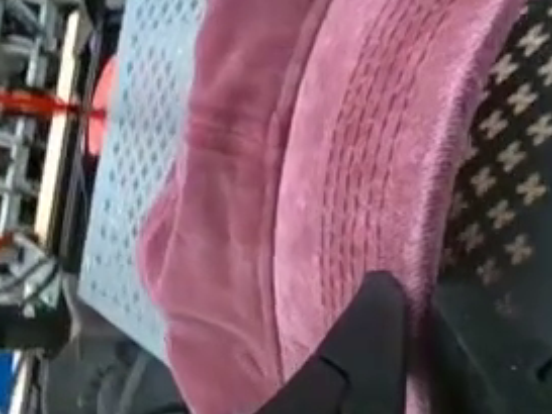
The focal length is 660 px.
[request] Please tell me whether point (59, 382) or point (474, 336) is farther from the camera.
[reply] Point (59, 382)
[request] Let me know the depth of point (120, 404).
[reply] 56.9 cm
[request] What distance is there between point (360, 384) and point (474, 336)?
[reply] 1.9 cm
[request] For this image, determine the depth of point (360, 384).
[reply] 6.7 cm
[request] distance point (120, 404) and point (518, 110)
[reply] 50.1 cm
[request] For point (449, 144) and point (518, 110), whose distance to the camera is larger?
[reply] Point (518, 110)
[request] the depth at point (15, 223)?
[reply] 238.5 cm
